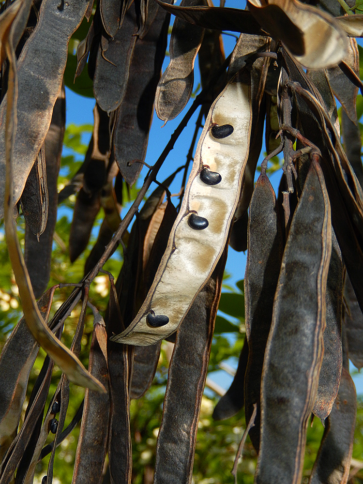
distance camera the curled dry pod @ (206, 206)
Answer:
16 cm.
